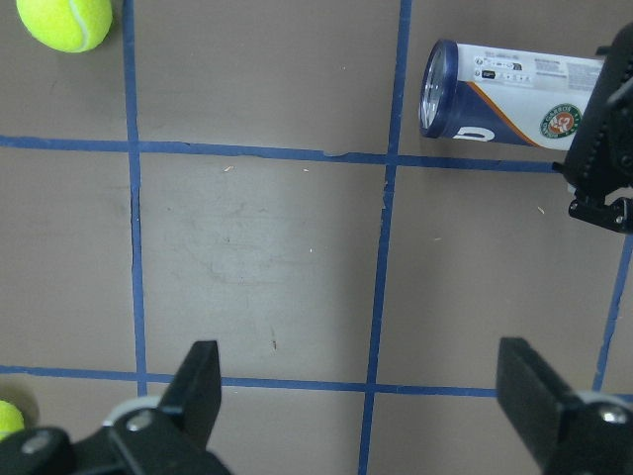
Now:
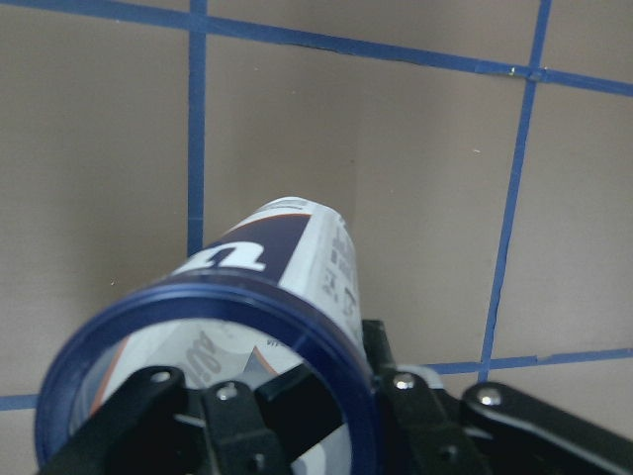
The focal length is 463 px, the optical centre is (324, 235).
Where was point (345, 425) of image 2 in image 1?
moved
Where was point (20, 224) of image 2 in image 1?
[294, 21]
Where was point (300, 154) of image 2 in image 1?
out of view
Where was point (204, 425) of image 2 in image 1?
on the gripper
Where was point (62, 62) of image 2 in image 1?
out of view
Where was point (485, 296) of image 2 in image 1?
out of view
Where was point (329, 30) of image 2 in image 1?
out of view
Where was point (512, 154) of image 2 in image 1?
out of view
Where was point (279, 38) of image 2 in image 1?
out of view
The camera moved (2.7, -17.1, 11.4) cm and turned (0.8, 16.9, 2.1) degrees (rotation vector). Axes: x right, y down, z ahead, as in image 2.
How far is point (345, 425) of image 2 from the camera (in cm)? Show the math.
In image 1: it moved, so can't triangulate
Depth by eye ~ 11.5 cm
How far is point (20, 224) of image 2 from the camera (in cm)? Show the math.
In image 1: (294, 21)
Lens distortion: small
Without the rotation = (294, 21) rotated by (-0.8, -16.9, -2.1) degrees = (142, 18)
Parallax in y = 18 - 224 = -206 px
Pixels from centre = 18 - 235 = -217 px
Depth = (focal length * move down - pixels from centre * move ahead) / parallax = (463 * (-17.1) - (-217) * 11.4) / (-206) = (-7917.3 - (-2473.8)) / (-206) = -5443.5 / (-206) = 26.4 cm
